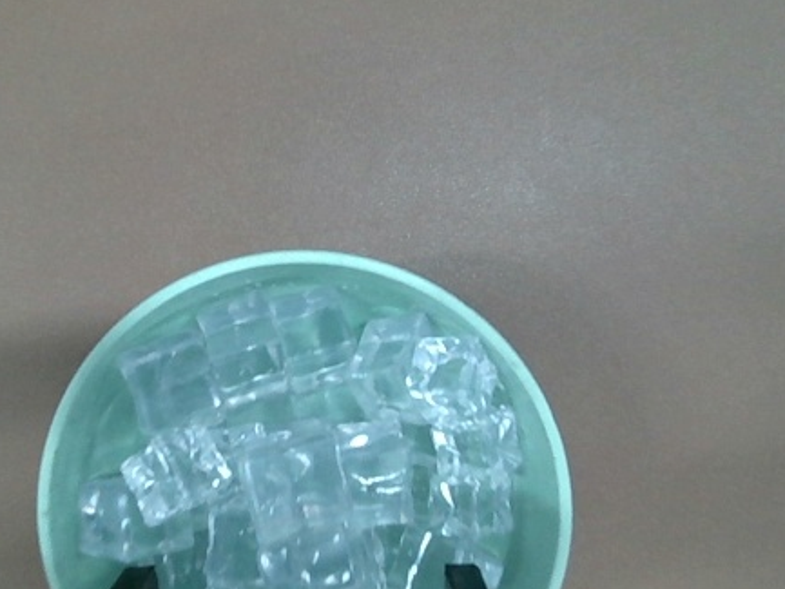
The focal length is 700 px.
Do you know how wide the ice cube at [316, 336] is (cm)? Leave out the unit. -> 1.9
How far away from the viewer does the ice cube at [316, 336] sit (cm)? Leave out the unit. -> 18.9
